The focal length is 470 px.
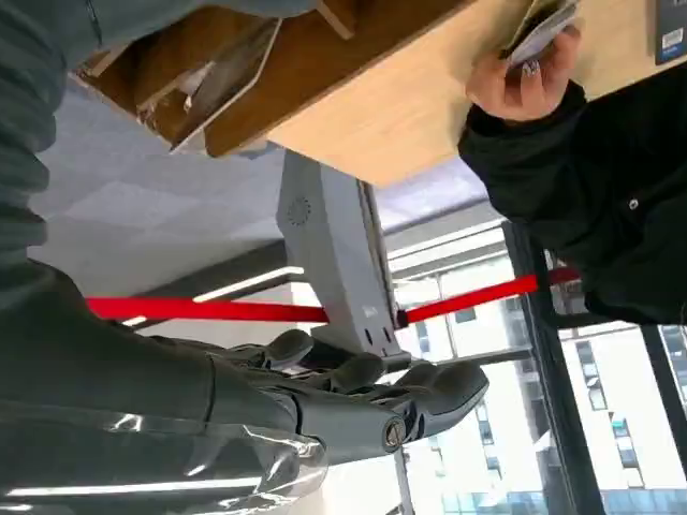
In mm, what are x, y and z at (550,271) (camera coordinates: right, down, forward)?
(451, 32, 995)

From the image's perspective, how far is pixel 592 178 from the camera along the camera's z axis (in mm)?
640

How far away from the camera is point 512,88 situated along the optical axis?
0.426 meters

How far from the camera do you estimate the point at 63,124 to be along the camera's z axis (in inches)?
67.67

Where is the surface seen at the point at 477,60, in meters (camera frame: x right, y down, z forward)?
(0.126, -0.186, 0.434)

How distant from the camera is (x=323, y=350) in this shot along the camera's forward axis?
1.312m

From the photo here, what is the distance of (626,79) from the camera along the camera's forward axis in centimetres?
51.9

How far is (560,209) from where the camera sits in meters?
0.627

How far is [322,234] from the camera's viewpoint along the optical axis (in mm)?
1383

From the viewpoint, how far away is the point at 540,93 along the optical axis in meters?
0.416

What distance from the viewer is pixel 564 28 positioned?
389 millimetres

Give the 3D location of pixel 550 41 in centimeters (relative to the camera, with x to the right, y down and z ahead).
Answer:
(18.1, -19.0, 39.8)
